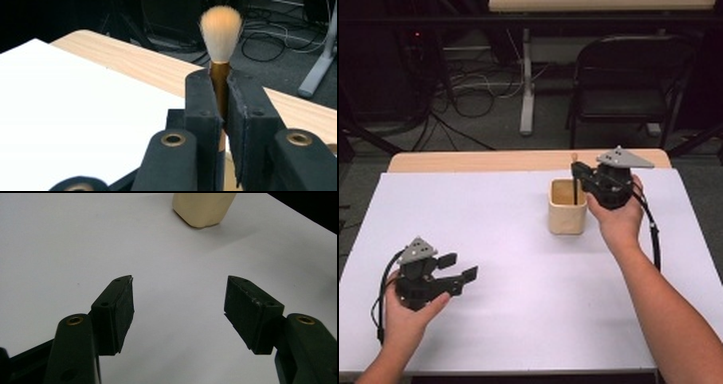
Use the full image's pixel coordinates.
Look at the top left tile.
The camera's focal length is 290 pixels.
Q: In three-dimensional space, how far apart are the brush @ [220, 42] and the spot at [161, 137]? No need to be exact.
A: 4 centimetres
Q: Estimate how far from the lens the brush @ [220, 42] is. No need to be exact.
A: 9 centimetres
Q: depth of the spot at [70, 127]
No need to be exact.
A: 37 centimetres
